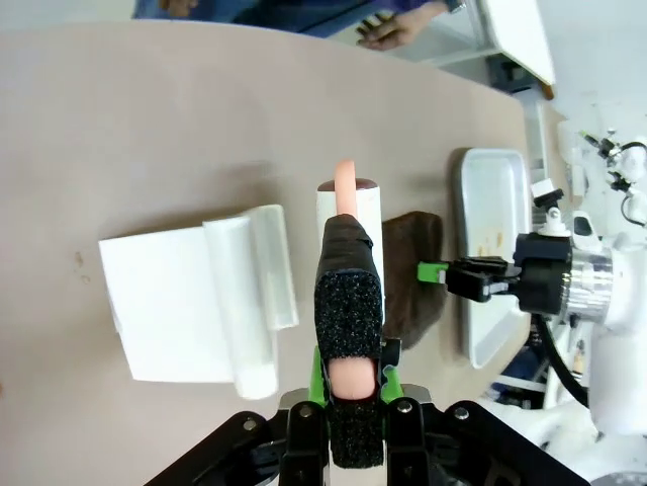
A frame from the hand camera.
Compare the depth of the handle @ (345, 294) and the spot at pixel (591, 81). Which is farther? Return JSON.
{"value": "spot at pixel (591, 81)"}
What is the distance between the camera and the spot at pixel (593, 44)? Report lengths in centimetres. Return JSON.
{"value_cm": 222.6}
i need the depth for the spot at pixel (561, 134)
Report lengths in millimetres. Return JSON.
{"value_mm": 1881}
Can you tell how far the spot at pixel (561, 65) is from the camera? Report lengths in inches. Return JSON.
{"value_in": 100.7}
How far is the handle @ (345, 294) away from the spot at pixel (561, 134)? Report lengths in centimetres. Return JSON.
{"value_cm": 243.2}
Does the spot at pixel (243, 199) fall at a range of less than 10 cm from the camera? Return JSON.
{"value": false}
